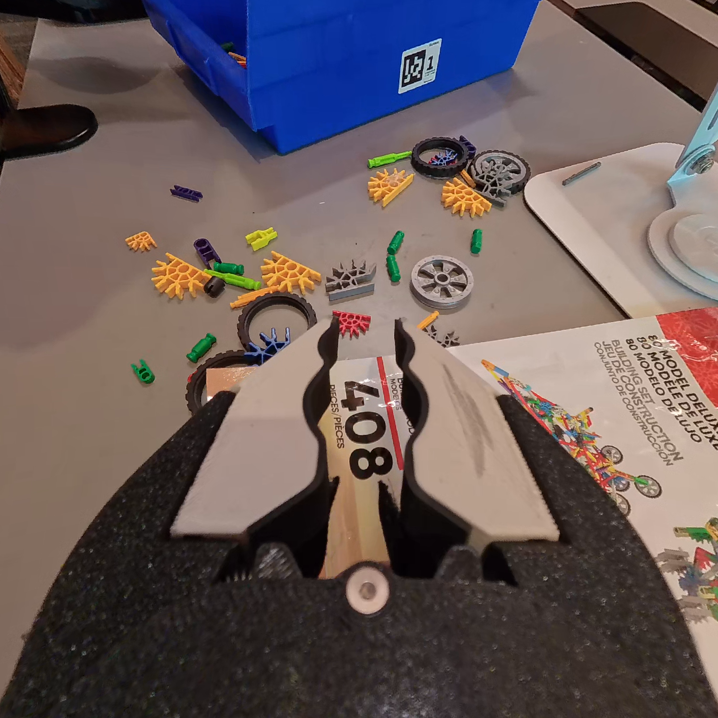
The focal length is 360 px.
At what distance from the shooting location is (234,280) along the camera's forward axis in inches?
8.74

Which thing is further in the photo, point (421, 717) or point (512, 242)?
point (512, 242)

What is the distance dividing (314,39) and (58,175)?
0.698ft

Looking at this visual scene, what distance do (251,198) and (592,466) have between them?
0.891ft

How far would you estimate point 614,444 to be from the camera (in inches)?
6.65

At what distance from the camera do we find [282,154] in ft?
0.954

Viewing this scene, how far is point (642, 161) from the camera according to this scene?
0.915ft

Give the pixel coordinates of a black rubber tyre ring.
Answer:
(276, 317)

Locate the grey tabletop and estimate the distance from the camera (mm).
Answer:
(57,350), 204 mm

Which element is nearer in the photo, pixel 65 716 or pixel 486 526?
pixel 65 716

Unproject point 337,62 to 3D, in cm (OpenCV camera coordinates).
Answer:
(-1.4, -20.8, 25.4)

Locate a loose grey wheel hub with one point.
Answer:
(441, 280)

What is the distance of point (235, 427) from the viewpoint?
85mm

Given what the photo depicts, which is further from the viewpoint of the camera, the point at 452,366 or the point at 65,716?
the point at 452,366

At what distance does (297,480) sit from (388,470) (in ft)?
0.329

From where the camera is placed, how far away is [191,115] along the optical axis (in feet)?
1.043

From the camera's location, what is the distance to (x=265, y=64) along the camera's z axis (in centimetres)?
23.0

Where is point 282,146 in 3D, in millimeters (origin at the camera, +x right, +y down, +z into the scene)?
(-59, -165, 283)

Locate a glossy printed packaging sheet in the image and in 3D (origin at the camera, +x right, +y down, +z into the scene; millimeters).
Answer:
(591, 419), at (116, 30, 176)

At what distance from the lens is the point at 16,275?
23.1 centimetres

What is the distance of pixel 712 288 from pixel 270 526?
0.284m

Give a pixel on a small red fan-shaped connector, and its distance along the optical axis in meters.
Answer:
(351, 322), 0.208 meters
